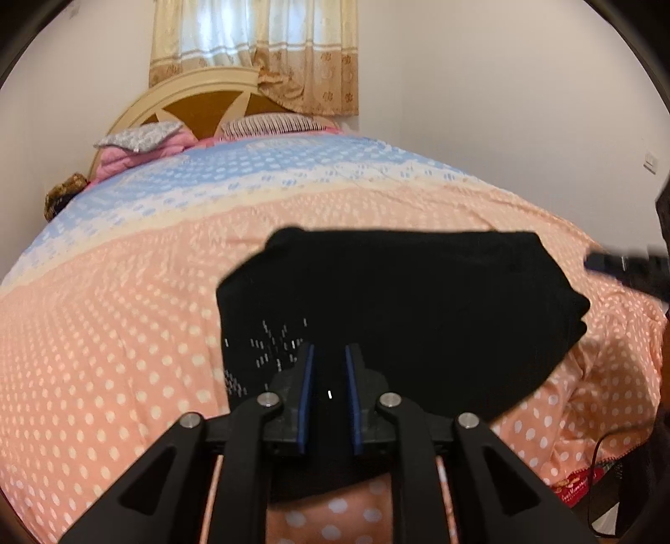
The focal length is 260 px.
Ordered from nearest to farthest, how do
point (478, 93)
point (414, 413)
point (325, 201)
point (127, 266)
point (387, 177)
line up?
1. point (414, 413)
2. point (127, 266)
3. point (325, 201)
4. point (387, 177)
5. point (478, 93)

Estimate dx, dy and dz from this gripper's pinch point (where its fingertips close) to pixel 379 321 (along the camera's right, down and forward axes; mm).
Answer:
(31, -12, 17)

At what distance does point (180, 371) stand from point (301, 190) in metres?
0.348

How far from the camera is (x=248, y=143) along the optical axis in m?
0.920

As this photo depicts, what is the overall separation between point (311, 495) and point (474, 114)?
67.94 inches

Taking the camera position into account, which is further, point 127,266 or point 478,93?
point 478,93

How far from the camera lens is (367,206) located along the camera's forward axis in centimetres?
35.0

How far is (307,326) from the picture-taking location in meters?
0.143

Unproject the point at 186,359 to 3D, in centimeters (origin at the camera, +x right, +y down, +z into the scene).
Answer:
(-9.7, 5.3, 15.3)

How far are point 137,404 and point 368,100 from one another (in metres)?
2.086

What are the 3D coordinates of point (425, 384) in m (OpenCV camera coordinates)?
(0.052, 0.054, 0.120)

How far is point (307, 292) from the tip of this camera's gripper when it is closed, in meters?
0.042

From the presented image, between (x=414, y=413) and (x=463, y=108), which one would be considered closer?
(x=414, y=413)

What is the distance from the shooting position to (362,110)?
62.01 inches

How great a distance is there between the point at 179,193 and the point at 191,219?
17.9 centimetres

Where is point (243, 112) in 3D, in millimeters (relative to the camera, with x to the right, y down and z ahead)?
(-506, -1045, 1246)

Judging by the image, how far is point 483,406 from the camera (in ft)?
0.358

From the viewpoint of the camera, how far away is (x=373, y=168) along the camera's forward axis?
561mm

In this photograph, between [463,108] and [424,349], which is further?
[463,108]

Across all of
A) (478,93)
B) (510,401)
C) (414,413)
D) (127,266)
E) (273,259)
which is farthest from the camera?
(478,93)

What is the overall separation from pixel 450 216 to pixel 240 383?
0.351 m

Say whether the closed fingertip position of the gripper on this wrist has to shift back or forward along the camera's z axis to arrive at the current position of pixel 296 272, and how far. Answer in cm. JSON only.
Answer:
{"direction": "forward", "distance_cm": 3.6}

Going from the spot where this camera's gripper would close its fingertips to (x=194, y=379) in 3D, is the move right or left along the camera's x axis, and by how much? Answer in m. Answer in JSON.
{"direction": "left", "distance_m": 0.085}

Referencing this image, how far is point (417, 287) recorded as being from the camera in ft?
0.545

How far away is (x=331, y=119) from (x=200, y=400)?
6.059 feet

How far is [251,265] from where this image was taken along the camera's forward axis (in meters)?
0.174

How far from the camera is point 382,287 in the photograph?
6.49 inches
